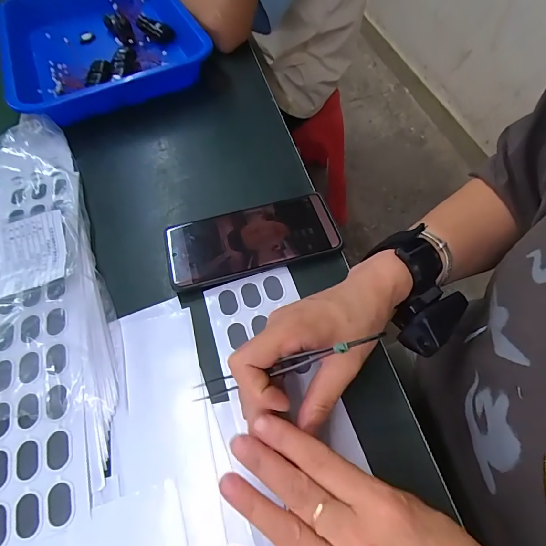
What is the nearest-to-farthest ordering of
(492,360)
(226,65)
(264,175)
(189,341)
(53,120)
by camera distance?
(492,360), (189,341), (264,175), (53,120), (226,65)

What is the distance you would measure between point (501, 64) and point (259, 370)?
4.082 ft

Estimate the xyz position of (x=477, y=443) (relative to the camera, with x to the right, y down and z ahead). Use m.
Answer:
(0.153, 0.127, 0.270)

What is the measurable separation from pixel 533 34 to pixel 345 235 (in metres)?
0.736

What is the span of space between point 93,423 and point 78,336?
70 millimetres

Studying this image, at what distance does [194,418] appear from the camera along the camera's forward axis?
27.6 cm

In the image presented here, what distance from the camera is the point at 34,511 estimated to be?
24.4 centimetres

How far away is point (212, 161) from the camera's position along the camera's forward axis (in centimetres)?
43.7

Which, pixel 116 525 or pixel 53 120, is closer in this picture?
pixel 116 525

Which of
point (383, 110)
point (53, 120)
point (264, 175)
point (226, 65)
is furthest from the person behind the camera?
point (383, 110)

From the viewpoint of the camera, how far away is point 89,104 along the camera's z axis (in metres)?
0.463

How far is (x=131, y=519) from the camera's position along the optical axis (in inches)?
9.50

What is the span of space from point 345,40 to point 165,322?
749 millimetres

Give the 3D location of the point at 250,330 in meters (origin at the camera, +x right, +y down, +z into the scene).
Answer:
(-0.019, 0.049, 0.310)

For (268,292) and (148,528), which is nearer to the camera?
(148,528)

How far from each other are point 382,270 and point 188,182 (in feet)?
0.815

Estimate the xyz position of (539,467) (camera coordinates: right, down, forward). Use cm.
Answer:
(16.1, 11.8, 21.8)

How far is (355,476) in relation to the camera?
196 millimetres

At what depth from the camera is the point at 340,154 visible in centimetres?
117.8

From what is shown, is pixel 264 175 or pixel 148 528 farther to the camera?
pixel 264 175

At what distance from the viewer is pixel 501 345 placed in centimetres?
24.9

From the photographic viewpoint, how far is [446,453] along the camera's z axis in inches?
13.54

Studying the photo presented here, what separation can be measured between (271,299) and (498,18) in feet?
3.837
